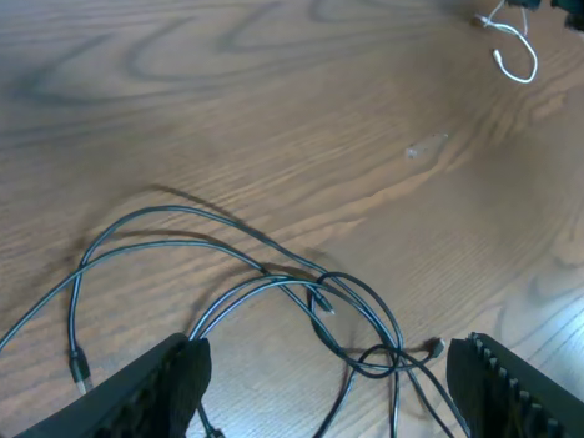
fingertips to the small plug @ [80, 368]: Left 19 centimetres, down 17 centimetres, forward 15 centimetres
